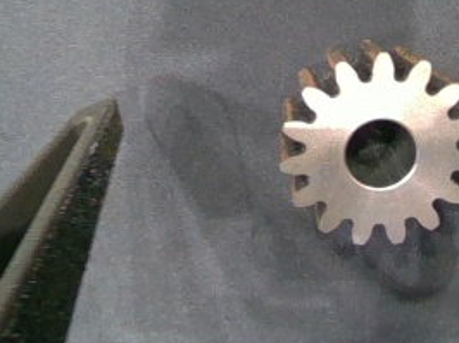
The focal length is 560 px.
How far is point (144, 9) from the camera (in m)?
0.134
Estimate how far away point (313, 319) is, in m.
0.157
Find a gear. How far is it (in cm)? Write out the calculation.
Position in the image: (371, 157)
Edges: (379, 49), (379, 223)
Apparent size = 223 - 49 = 174 px
True size ≈ 3.8 cm
Distance = focal length × true size / apparent size = 560 × 3.8 / 174 = 12.2 cm
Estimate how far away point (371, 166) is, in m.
0.131
